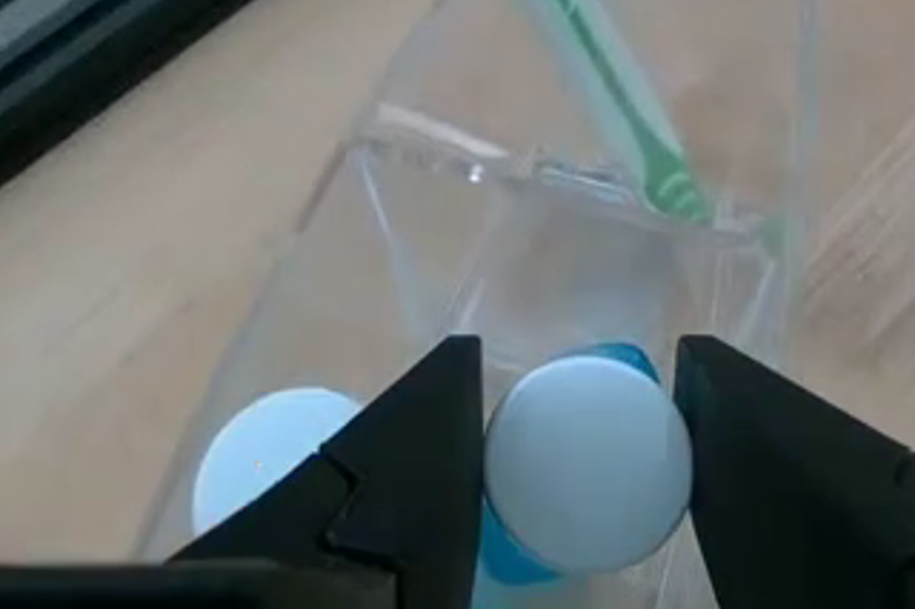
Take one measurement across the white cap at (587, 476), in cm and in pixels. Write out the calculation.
Physical size ~ 2.1 cm
Opposite edges: (587, 358), (587, 573)
Size in the image = 573 - 358 = 215 px
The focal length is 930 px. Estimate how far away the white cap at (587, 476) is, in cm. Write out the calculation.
Depth = focal length * physical size / size in the image = 930 * 2.1 / 215 = 9.1 cm
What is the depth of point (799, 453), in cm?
7.5
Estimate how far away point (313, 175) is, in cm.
23.1
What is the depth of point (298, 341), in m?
0.21
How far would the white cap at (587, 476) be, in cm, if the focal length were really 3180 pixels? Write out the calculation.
Depth = focal length * physical size / size in the image = 3180 * 2.1 / 215 = 31.1 cm
